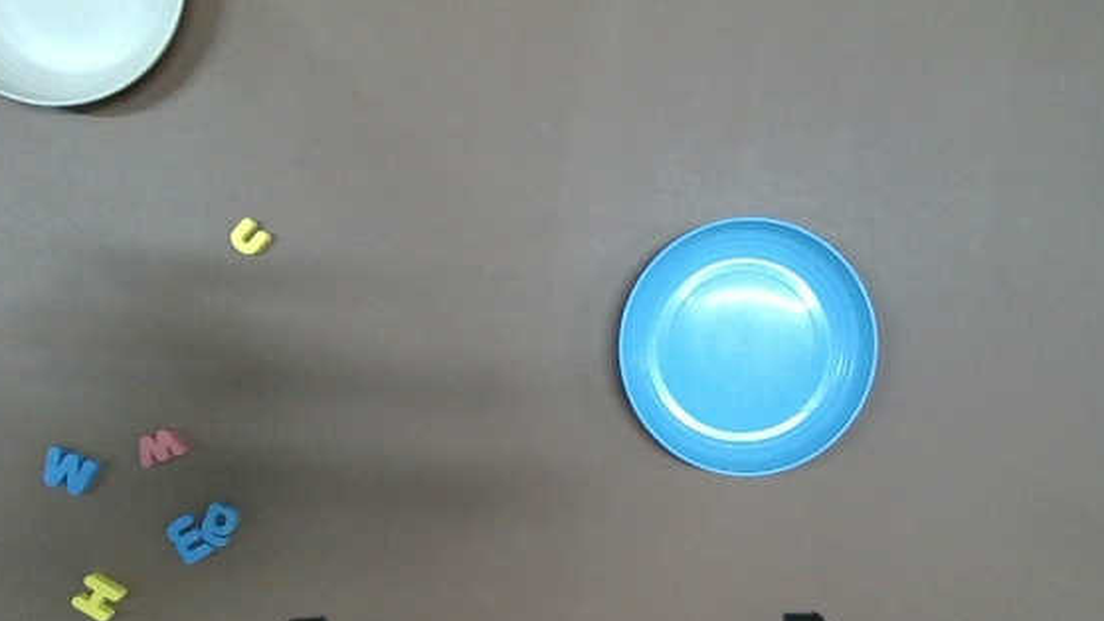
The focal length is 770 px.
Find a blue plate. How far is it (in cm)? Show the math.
Location: (748, 335)
Opposite edges: (620, 347), (877, 347)
Apparent size = 877 - 620 = 257 px
Physical size ≈ 19.6 cm
Distance = focal length · physical size / apparent size = 770 · 19.6 / 257 = 58.7 cm
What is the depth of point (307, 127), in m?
0.59
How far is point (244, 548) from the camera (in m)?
0.61
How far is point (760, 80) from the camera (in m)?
0.59
